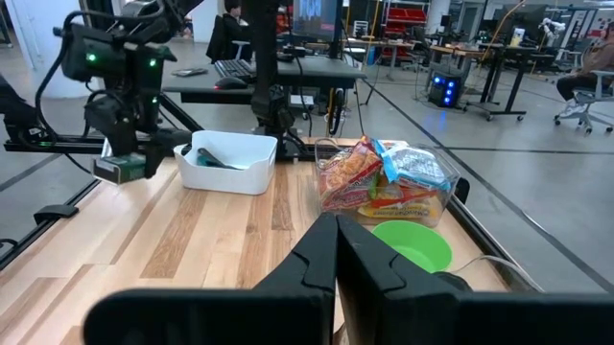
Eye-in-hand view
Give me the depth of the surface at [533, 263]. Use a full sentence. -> Looking through the camera, the surface at [533, 263] is about 181.3 cm away.
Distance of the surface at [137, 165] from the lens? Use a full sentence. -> The surface at [137, 165] lies at roughly 51.7 cm from the camera.
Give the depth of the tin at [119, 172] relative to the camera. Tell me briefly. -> The scene depth at the tin at [119, 172] is 48.4 cm.
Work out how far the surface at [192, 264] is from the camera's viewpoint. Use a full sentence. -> The camera sees the surface at [192, 264] at a depth of 45.7 cm.
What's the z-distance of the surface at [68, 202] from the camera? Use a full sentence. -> The range from the camera to the surface at [68, 202] is 57.1 cm.
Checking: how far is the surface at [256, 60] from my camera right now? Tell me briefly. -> The surface at [256, 60] sits 68.7 cm from the camera.
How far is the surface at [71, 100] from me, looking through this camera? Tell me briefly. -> The surface at [71, 100] sits 349.9 cm from the camera.
